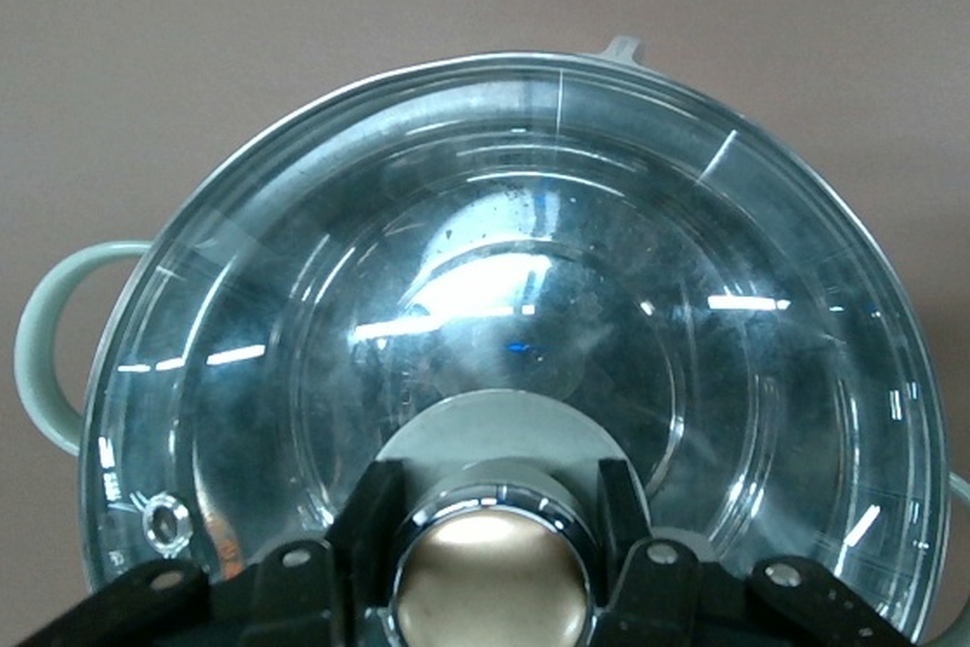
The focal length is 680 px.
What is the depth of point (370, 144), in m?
0.190
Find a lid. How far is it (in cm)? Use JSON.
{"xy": [566, 229], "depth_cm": 20.9}
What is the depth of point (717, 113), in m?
0.181
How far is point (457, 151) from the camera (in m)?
0.196
